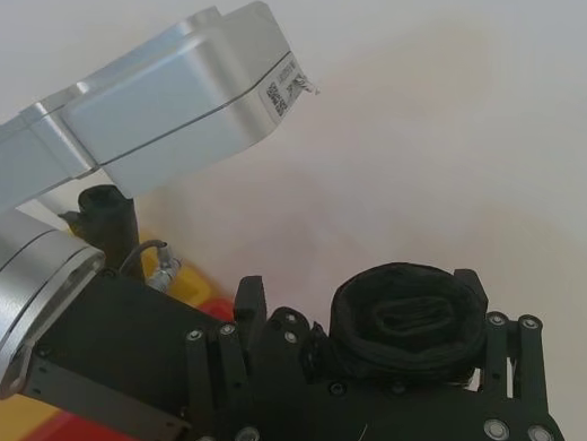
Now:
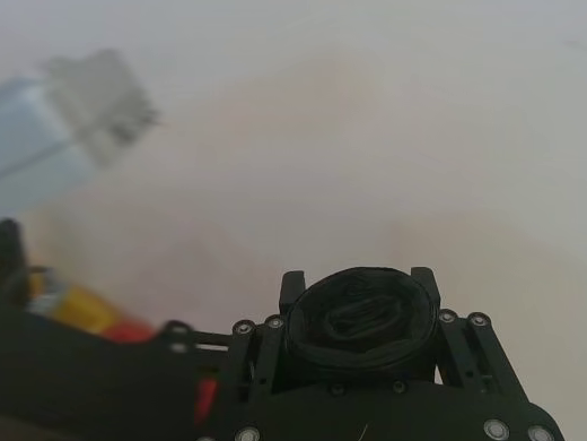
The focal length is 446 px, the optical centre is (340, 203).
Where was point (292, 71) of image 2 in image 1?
[421, 43]
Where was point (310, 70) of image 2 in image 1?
[442, 42]
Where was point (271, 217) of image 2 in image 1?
[382, 203]
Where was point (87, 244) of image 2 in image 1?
[193, 220]
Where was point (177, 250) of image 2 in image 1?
[280, 231]
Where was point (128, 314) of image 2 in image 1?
[227, 291]
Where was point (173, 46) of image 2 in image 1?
[290, 19]
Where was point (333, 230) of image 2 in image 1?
[451, 220]
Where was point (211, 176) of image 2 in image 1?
[321, 157]
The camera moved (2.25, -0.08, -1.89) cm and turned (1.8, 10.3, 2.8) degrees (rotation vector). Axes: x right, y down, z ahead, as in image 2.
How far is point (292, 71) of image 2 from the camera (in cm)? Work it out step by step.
In image 1: (421, 43)
Lens distortion: small
Without the rotation = (421, 43) rotated by (-1.8, -10.3, -2.8) degrees = (332, 59)
Shift in x = 332 - 292 = 40 px
Pixels from centre = 332 - 340 = -8 px
Depth = (focal length * move right - pixels from centre * move ahead) / shift = (446 * 2.25 - (-8) * (-1.89)) / 40 = (1003.5 - 15.12) / 40 = 988.38 / 40 = 24.7 cm
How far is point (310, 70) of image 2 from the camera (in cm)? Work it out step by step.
In image 1: (442, 42)
Lens distortion: small
Without the rotation = (442, 42) rotated by (-1.8, -10.3, -2.8) degrees = (352, 58)
Shift in x = 352 - 310 = 42 px
Pixels from centre = 352 - 340 = 12 px
Depth = (focal length * move right - pixels from centre * move ahead) / shift = (446 * 2.25 - 12 * (-1.89)) / 42 = (1003.5 - (-22.68)) / 42 = 1026.18 / 42 = 24.4 cm
